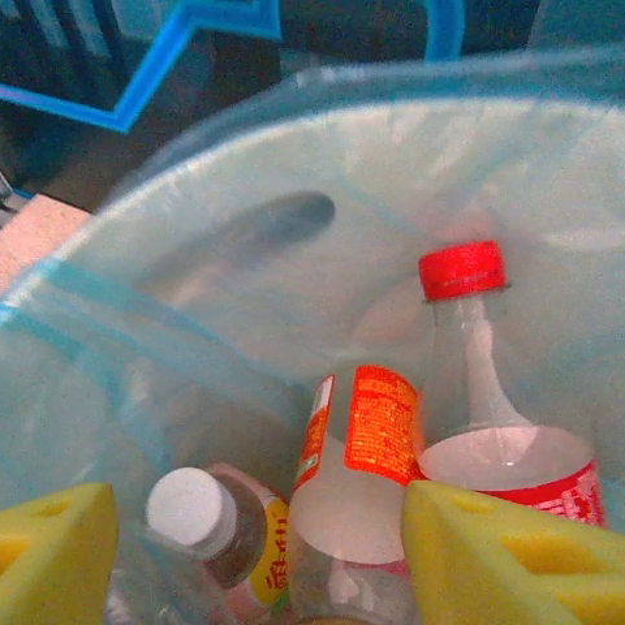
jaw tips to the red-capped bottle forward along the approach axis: 0.08m
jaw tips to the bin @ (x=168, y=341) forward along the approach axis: 0.10m
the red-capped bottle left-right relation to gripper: right
